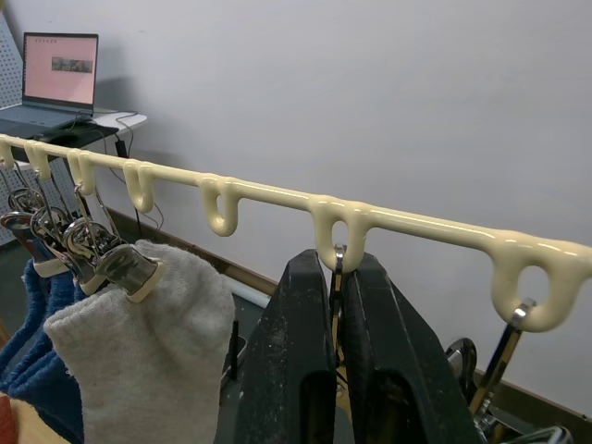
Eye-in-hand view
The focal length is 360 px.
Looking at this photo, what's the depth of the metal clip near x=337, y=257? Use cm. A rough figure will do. 8
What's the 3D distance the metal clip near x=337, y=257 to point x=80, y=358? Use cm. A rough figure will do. 11
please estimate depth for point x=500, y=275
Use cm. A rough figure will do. 7
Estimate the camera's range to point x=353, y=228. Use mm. 83
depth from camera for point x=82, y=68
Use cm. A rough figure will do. 100
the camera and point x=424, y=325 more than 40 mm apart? yep
